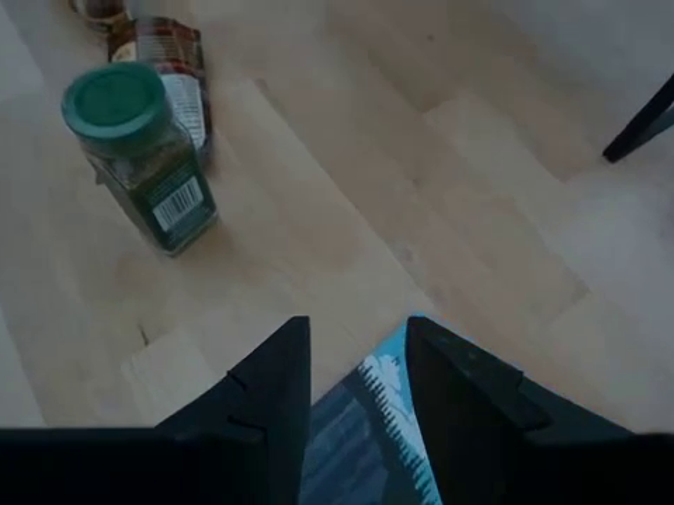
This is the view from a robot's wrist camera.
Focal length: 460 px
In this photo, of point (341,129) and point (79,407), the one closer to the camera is point (79,407).
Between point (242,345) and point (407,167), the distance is 16 centimetres.
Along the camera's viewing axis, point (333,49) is 36 centimetres out.
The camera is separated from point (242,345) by 26 centimetres.
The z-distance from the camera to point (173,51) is 32 centimetres.
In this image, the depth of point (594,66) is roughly 37 centimetres.
